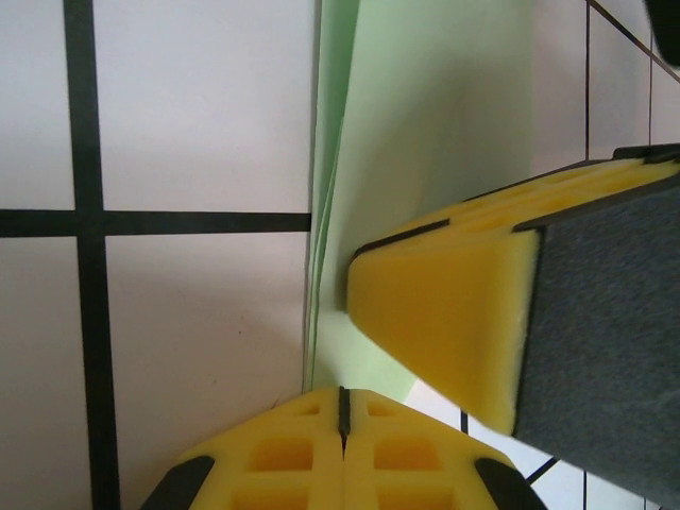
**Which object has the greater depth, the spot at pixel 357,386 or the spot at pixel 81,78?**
The spot at pixel 357,386, I'd say.

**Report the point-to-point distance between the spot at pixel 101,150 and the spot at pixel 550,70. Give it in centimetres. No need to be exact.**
Around 17 cm, point to point.

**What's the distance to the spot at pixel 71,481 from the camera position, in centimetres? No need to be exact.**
The spot at pixel 71,481 sits about 6 cm away.

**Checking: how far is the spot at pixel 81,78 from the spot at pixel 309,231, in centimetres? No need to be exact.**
The distance is about 5 cm.

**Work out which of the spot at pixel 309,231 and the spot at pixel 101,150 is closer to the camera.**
It looks like the spot at pixel 101,150 is nearer.

